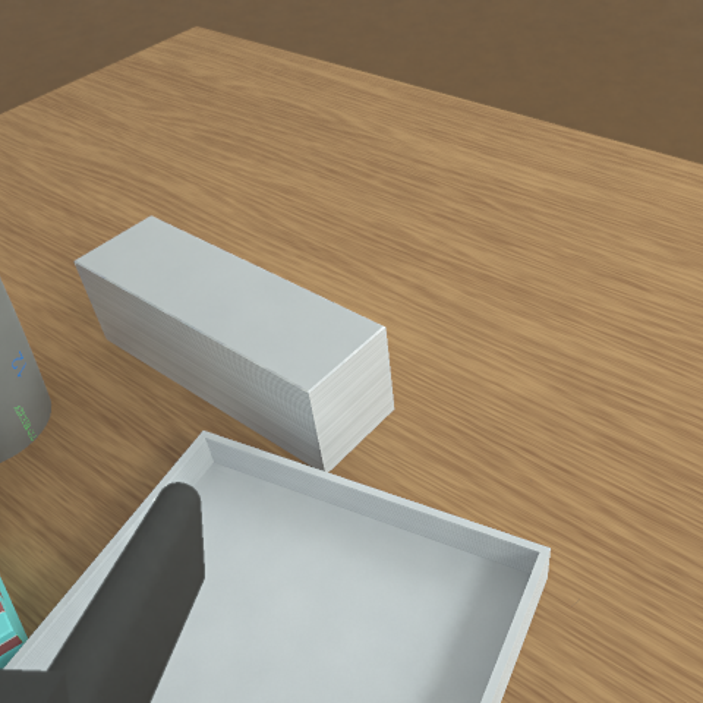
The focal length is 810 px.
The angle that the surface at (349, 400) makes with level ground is 90 deg.
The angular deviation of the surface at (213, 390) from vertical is 0 deg.
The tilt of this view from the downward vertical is 48 deg.
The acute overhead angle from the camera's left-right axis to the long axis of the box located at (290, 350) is 41 deg.
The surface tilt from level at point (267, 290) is 0 deg.
